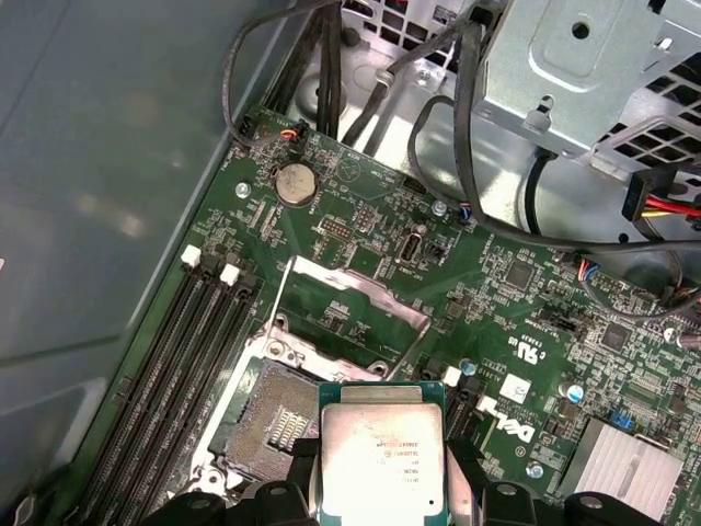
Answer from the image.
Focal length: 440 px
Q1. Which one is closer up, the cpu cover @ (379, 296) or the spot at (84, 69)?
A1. The spot at (84, 69) is closer.

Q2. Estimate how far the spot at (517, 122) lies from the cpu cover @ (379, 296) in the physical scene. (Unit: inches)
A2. Estimated: 4.1 inches.

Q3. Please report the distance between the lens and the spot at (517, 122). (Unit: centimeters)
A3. Roughly 14.6 centimeters from the viewpoint.

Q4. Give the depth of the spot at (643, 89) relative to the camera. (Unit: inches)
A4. About 7.1 inches.

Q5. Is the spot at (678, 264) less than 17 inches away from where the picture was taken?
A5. Yes.

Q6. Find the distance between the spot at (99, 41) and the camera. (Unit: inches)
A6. Estimated at 4.5 inches.

